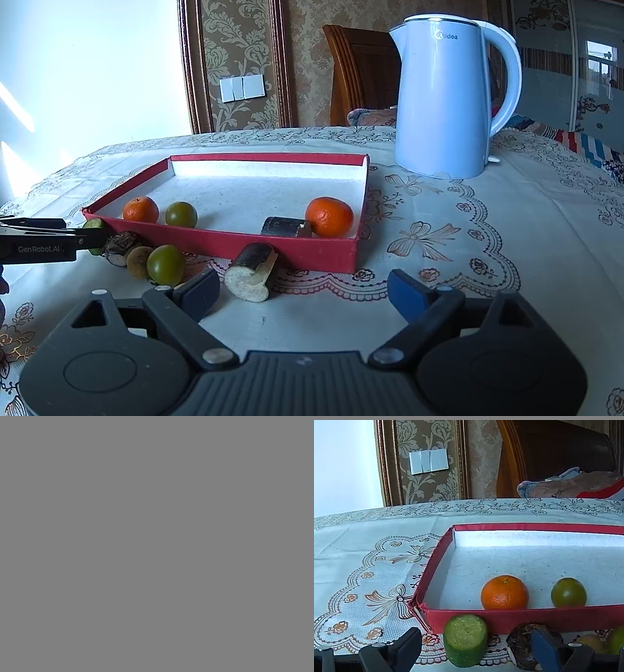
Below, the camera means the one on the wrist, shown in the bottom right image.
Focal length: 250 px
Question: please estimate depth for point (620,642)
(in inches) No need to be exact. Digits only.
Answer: 6

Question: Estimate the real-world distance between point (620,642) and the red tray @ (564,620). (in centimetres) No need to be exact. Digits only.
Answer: 5

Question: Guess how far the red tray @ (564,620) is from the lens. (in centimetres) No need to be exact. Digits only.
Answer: 19

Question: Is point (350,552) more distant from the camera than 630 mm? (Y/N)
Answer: N

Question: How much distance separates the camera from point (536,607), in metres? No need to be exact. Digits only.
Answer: 0.24

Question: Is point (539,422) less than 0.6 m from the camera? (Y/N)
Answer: N

